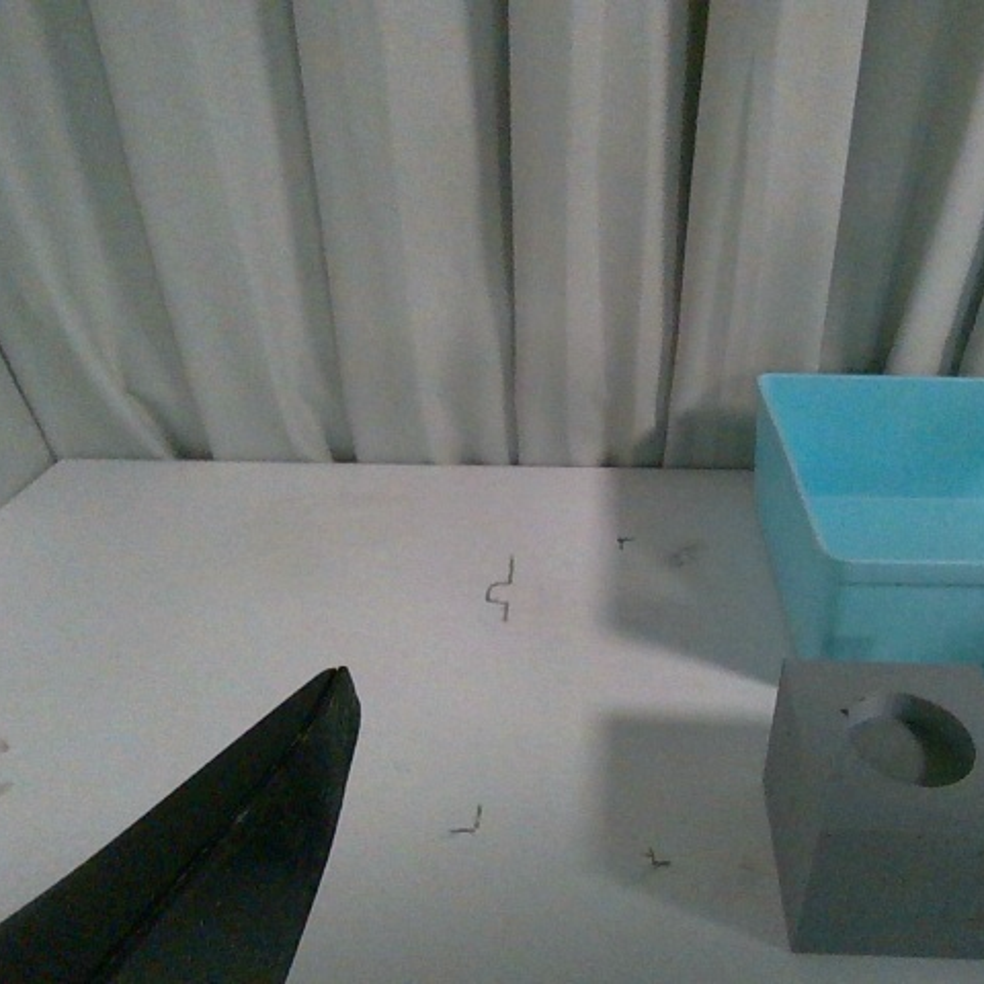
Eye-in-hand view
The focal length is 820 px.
At what distance from the camera does the gray cube appear? Report lengths in mm.

290 millimetres

To center the gripper on the gray cube, go left or right?

right

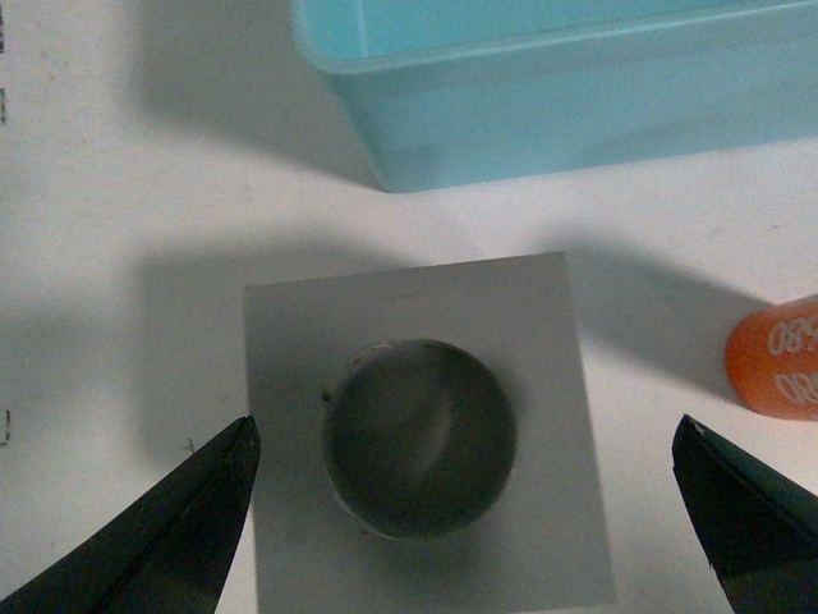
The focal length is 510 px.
At what distance from the camera does the orange cylinder appear? Report lengths in mm.

176 millimetres

To center the gripper on the orange cylinder, go left or right?

right

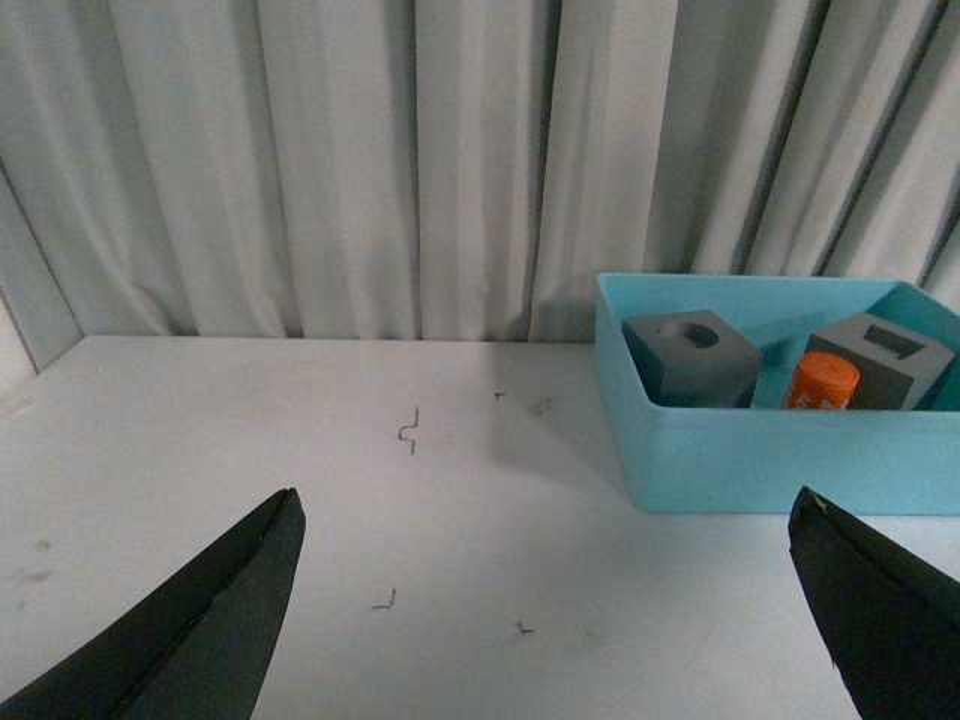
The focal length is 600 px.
At what distance from the camera does the box at pixel x=692, y=458 appear? Report lengths in mm.

422 millimetres

To center the gripper on the box at pixel x=692, y=458, go left or right?

right

